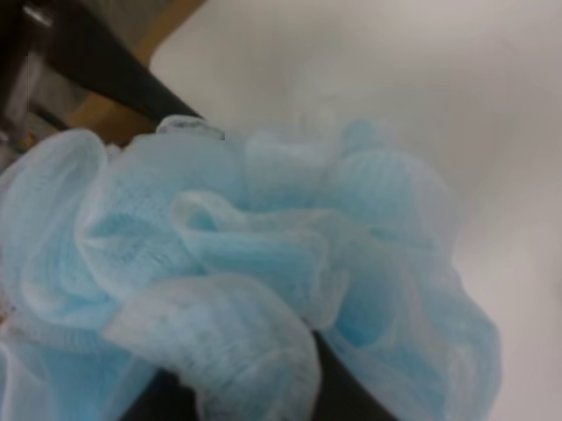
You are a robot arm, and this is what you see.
depth from camera for the surface at x=422, y=72

17.8 in.

From this vantage point, how far off is the surface at x=372, y=61?

19.0 in.

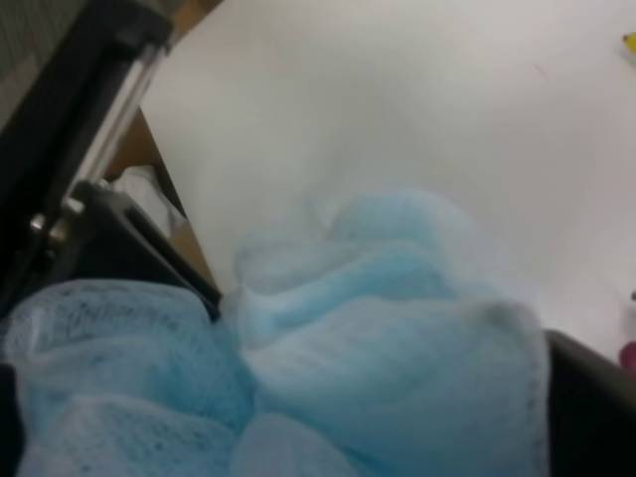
depth from camera for the surface at x=607, y=203

14.6 in.

From this vantage point, how far off is the surface at x=241, y=151?

21.1 in.

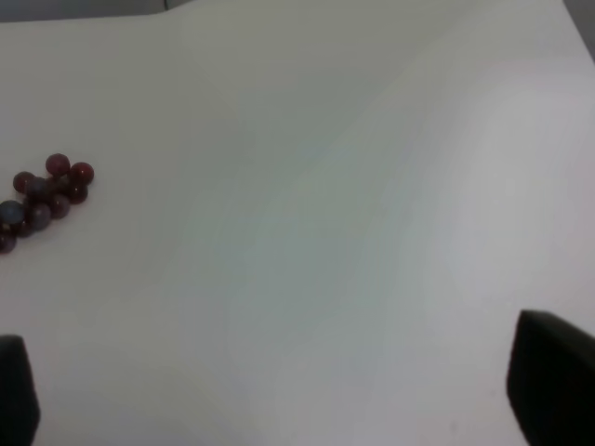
depth from camera for the surface at x=437, y=141

19.0 in.

From this vantage point, how far off is the surface at x=11, y=187?

18.4 in.

